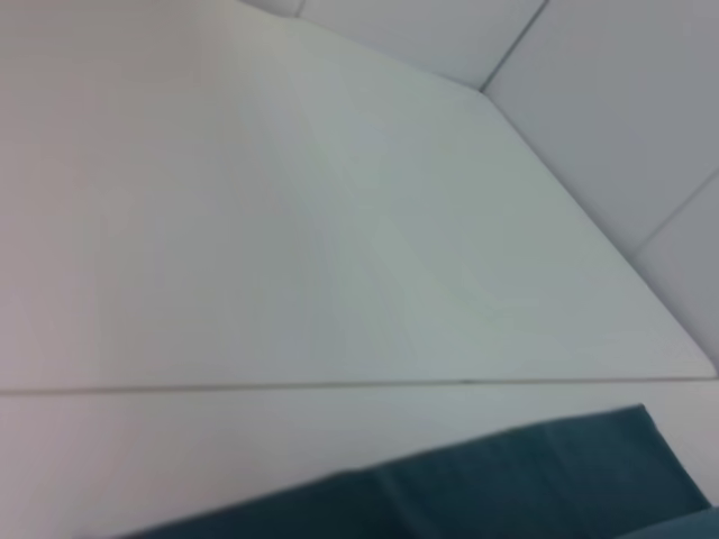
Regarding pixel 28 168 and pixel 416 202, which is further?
pixel 416 202

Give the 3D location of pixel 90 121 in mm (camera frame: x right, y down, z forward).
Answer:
(-191, -112, 505)

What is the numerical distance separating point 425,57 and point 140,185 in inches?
26.96

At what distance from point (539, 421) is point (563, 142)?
61.9 cm

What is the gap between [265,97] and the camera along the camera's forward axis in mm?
695

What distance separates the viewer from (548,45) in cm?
107.5

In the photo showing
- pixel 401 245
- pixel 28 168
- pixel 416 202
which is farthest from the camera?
pixel 416 202

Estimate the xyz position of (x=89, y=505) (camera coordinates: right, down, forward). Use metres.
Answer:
(-0.116, 0.103, 0.305)

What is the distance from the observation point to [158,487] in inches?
12.93

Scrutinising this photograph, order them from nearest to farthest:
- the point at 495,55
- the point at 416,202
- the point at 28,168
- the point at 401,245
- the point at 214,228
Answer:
the point at 28,168 → the point at 214,228 → the point at 401,245 → the point at 416,202 → the point at 495,55

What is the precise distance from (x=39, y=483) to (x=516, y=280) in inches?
20.38

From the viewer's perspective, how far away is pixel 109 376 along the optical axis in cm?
35.8

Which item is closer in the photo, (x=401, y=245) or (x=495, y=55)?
(x=401, y=245)

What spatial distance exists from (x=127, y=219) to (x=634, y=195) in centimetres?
74.4

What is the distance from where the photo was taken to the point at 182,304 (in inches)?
16.64

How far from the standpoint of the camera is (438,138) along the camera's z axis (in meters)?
0.885

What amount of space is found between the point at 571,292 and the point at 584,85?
1.351ft

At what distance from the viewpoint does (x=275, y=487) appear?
364 millimetres

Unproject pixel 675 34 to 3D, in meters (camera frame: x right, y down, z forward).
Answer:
(0.435, -0.324, 0.931)

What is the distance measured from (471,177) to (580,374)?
1.007 feet

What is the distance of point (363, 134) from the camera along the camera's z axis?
0.764 metres

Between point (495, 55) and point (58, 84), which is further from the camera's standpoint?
point (495, 55)

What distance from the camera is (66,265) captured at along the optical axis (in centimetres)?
39.5
